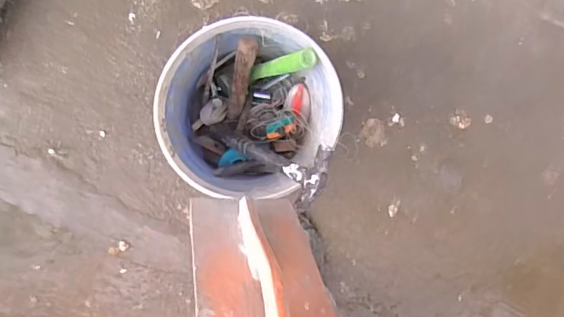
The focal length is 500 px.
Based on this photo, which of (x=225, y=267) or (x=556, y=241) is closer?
(x=225, y=267)

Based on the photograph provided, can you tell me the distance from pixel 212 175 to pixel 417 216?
1.673 feet

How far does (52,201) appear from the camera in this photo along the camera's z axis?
109.3 centimetres

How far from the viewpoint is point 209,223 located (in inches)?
26.97

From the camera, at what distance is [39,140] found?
1.08 metres

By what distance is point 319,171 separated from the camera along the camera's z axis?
76.3cm

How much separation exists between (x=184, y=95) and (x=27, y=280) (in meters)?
0.62

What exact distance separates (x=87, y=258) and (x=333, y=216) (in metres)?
0.56

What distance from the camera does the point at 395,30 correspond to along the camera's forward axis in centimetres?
112.0

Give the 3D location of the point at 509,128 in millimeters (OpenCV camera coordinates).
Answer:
(510, -68, 1157)

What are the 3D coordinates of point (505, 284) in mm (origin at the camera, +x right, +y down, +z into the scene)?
(516, 291, 1193)

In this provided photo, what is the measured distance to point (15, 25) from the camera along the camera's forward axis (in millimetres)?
1051

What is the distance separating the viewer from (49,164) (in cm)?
109.0

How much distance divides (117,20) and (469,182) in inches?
34.04

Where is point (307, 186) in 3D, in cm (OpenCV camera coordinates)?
(3.8, 4.2, 76.8)

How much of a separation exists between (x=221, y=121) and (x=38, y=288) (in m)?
0.61

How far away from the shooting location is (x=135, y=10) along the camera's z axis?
1.08 m

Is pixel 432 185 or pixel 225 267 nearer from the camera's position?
pixel 225 267

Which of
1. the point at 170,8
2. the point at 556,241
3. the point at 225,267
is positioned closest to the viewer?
the point at 225,267

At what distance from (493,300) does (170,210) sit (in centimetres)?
77.8

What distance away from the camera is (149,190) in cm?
111.6

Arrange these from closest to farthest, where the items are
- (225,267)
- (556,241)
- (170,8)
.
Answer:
(225,267), (170,8), (556,241)

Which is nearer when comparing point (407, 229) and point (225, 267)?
point (225, 267)
